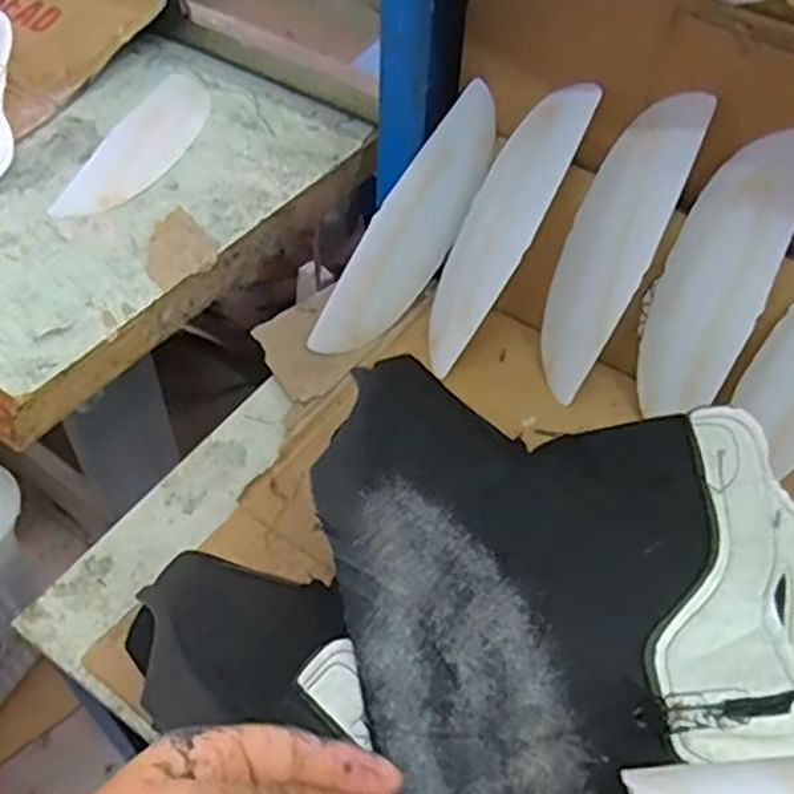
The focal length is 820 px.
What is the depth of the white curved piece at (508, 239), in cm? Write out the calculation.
Endpoints: (579, 84), (434, 374)
Actual size ~ 23.4 cm
Apparent size = sqrt((579 - 434)**2 + (374 - 84)**2) = 324 px
Depth = focal length * actual size / apparent size = 820 * 23.4 / 324 = 59.2 cm
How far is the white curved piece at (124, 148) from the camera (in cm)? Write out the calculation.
Endpoints: (59, 218), (199, 79)
Actual size ~ 16.8 cm
Apparent size = sqrt((199 - 59)**2 + (218 - 79)**2) = 197 px
Depth = focal length * actual size / apparent size = 820 * 16.8 / 197 = 69.9 cm
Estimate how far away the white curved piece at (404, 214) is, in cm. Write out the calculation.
Endpoints: (485, 82), (326, 354)
Actual size ~ 23.2 cm
Apparent size = sqrt((485 - 326)**2 + (354 - 82)**2) = 315 px
Depth = focal length * actual size / apparent size = 820 * 23.2 / 315 = 60.4 cm
